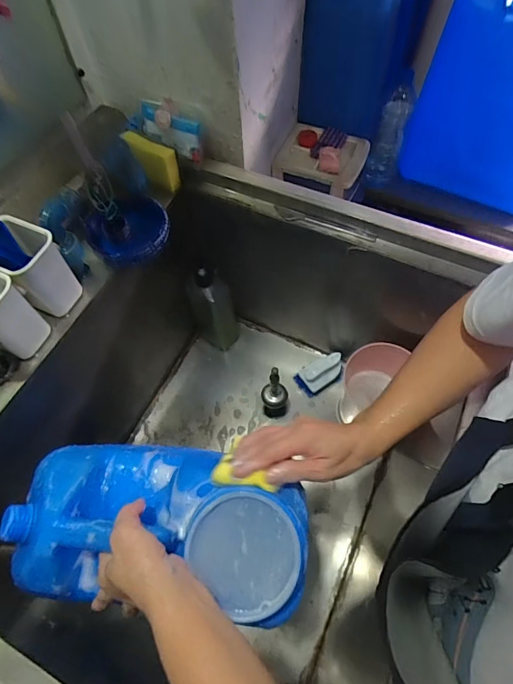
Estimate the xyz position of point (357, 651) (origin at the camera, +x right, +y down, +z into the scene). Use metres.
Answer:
(0.172, 0.529, 0.669)

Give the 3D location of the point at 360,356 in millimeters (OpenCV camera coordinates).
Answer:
(198, 28, 745)

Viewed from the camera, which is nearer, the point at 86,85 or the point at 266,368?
the point at 86,85

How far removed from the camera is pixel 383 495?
30.85 inches

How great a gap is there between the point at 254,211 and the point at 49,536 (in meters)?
0.512

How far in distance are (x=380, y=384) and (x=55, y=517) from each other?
61.5cm

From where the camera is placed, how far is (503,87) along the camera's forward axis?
68.7 centimetres

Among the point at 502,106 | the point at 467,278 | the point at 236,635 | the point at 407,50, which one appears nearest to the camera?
the point at 236,635

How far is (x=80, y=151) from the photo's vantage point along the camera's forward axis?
47.8cm

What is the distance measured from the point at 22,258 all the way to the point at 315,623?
74.4 cm

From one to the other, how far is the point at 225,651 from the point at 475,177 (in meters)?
0.936

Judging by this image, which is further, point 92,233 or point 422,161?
point 422,161

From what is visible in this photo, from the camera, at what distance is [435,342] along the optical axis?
1.415 feet

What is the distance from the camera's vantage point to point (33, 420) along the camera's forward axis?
74.7 cm

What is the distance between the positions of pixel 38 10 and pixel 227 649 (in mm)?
716

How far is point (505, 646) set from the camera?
0.188m

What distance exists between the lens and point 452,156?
825 mm

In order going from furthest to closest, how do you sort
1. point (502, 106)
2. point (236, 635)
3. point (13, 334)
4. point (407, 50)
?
1. point (407, 50)
2. point (502, 106)
3. point (13, 334)
4. point (236, 635)

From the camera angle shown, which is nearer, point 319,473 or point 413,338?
point 319,473

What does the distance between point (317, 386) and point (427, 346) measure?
0.433 meters

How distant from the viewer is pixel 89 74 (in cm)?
60.1

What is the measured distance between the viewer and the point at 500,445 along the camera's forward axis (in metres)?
0.254

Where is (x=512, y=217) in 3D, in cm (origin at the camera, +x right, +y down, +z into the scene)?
(56.2, -27.3, 86.2)
